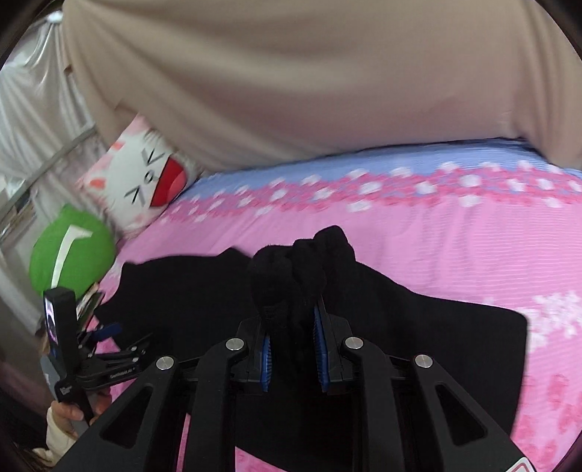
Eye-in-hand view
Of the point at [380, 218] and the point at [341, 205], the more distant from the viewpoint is the point at [341, 205].
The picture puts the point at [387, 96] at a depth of 31.5 cm.
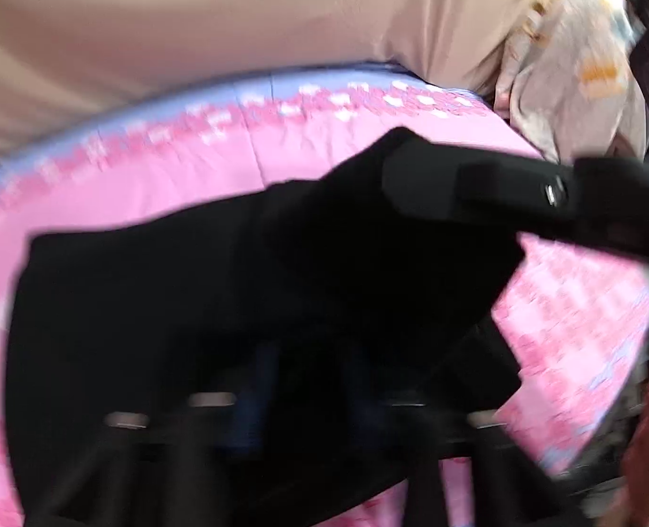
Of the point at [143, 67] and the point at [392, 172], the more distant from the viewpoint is the point at [143, 67].
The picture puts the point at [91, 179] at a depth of 27.2 cm.
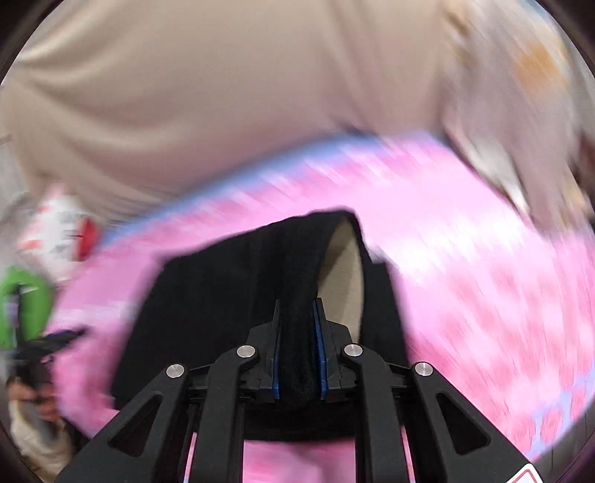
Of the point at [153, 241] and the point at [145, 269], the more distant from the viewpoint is the point at [153, 241].
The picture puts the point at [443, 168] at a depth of 35.7 cm.
